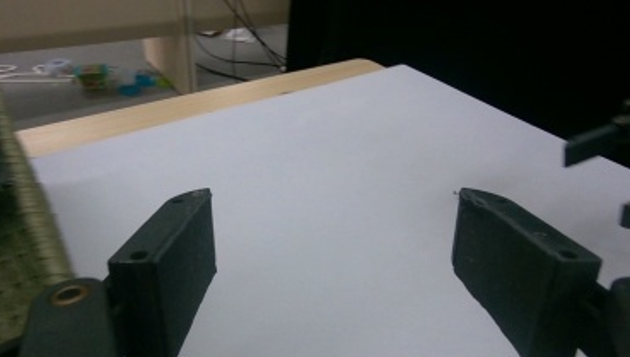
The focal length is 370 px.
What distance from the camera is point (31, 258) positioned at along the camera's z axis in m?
0.265

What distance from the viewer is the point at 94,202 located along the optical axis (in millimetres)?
331

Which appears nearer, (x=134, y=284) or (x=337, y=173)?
(x=134, y=284)

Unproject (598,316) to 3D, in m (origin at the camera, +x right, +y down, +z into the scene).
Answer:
(0.050, 0.024, 0.066)

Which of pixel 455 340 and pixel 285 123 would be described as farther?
pixel 285 123

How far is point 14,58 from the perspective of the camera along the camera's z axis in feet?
6.276

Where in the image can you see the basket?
(19,212)

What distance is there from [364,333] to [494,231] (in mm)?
207

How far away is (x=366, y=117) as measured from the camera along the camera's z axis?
521 millimetres

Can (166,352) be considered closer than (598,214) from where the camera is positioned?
Yes

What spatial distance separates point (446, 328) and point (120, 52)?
237.0 centimetres

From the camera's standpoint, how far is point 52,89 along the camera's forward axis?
5.639ft

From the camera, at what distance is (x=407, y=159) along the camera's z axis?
17.77 inches

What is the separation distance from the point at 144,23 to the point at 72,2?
250mm

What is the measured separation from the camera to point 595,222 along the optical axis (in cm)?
40.0

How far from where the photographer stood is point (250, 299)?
0.903ft

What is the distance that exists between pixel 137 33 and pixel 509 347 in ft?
5.441

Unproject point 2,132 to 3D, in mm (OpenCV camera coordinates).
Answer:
(-175, -26, 201)
